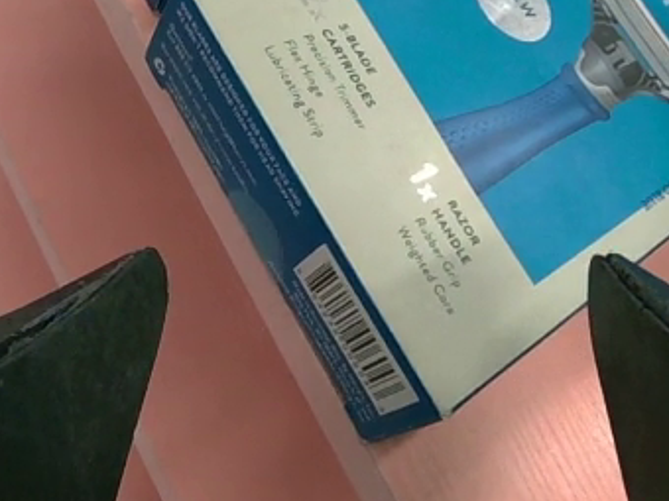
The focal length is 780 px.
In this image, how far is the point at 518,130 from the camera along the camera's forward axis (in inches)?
7.82

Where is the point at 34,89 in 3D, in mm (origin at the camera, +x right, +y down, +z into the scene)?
(-137, -75, 362)

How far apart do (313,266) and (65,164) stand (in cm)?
22.1

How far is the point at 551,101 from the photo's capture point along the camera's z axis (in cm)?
20.9

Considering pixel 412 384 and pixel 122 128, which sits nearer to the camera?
pixel 412 384

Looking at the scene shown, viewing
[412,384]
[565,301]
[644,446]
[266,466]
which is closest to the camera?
[644,446]

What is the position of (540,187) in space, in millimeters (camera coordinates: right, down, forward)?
(53, -16, 194)

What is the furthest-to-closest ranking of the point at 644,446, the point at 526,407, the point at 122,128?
the point at 122,128, the point at 526,407, the point at 644,446

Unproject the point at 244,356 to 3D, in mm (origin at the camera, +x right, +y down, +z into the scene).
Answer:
(-40, 47, 362)

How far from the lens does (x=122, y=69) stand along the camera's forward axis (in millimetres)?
384

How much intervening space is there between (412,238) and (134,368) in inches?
2.57

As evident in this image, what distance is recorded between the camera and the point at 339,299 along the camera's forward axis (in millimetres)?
171

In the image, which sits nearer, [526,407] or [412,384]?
[412,384]

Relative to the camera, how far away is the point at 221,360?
35.7 cm

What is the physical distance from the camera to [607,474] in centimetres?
21.6

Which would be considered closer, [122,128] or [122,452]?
[122,452]

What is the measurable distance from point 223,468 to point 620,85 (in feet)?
0.74

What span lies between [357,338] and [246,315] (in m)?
0.20

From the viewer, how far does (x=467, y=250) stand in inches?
6.98

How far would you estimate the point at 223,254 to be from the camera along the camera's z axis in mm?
374

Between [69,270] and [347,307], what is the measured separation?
0.21 metres

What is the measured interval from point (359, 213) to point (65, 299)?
0.07 metres

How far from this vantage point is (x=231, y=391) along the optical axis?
35.4 centimetres
